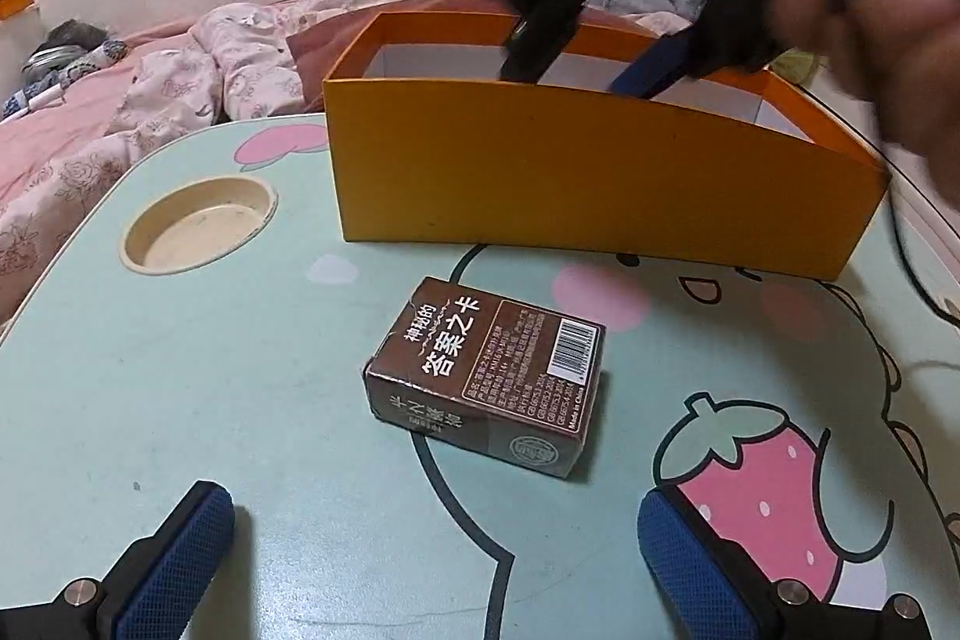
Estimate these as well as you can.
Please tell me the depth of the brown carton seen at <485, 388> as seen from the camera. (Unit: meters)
It's about 0.114 m away.
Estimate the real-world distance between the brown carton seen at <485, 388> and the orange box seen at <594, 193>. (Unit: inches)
My estimate is 3.6 in.
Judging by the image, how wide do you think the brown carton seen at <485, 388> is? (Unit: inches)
Somewhere near 2.2 in.
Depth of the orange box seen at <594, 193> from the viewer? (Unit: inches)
It's roughly 6.3 in from the lens.
